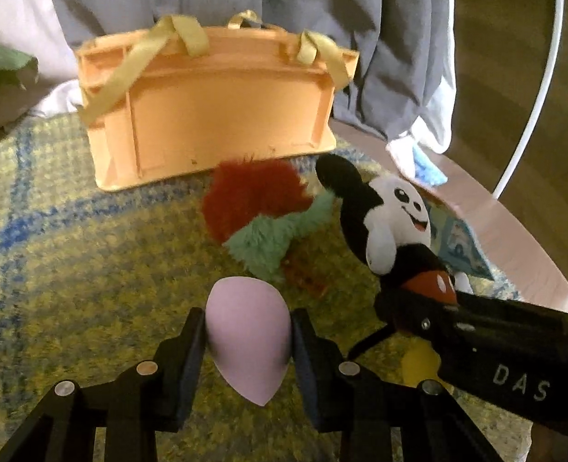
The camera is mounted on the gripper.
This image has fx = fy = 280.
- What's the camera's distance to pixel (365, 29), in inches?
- approx. 15.8 in
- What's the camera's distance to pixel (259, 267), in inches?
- approx. 6.5 in
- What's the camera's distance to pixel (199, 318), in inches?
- approx. 4.0 in
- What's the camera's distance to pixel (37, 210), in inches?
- approx. 7.8 in
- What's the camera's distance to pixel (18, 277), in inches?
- approx. 5.7 in
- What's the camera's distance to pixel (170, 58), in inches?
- approx. 7.0 in
